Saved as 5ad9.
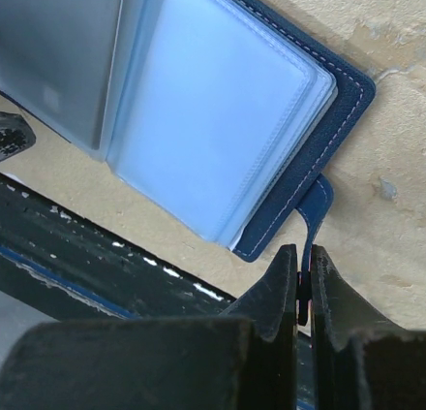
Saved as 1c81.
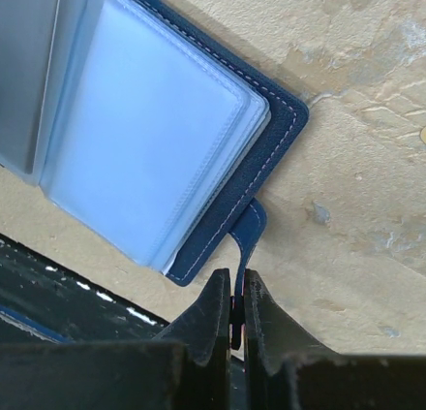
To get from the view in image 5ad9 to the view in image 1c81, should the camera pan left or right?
right

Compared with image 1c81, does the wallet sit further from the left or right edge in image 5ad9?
left

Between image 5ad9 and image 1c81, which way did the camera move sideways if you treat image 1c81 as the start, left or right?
left

